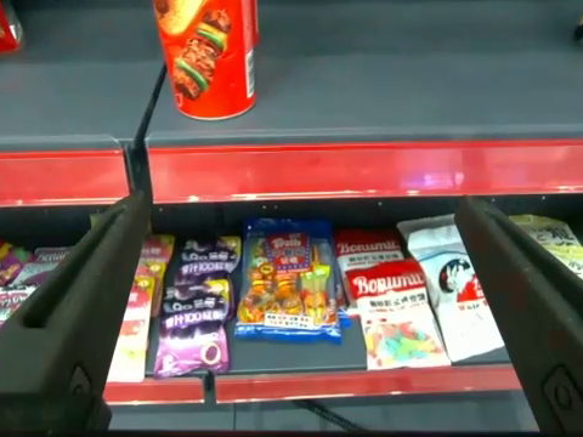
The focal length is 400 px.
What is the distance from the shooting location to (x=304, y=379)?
57.9cm

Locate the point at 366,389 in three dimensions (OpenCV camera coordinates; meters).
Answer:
(0.112, 0.255, 0.594)

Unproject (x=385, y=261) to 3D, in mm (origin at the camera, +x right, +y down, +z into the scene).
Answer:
(161, 74, 683)

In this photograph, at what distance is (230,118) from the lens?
30.3 cm

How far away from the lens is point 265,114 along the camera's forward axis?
0.307 m

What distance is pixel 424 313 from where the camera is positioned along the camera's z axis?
62.1 centimetres

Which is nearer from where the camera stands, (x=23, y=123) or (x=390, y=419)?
(x=23, y=123)

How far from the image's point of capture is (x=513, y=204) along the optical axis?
2.589 ft

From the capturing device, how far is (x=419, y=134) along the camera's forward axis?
0.950 ft

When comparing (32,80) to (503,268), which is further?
(32,80)

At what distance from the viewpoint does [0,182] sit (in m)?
0.283

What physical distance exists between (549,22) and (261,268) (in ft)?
1.622

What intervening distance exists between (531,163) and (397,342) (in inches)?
15.01

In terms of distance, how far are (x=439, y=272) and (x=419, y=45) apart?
0.375 metres

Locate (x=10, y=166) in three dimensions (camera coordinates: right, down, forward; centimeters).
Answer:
(-20.3, -3.7, 28.1)

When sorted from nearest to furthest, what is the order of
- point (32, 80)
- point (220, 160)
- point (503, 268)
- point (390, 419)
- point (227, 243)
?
1. point (503, 268)
2. point (220, 160)
3. point (32, 80)
4. point (227, 243)
5. point (390, 419)

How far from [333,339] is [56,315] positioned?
21.81 inches

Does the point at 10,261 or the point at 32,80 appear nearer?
the point at 32,80

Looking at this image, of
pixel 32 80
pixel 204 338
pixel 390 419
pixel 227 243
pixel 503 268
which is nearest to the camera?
pixel 503 268

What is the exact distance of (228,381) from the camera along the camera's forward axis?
57.1 cm

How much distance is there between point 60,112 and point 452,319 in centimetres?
58.5

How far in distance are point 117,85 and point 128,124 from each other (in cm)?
7.1

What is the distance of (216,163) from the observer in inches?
11.15
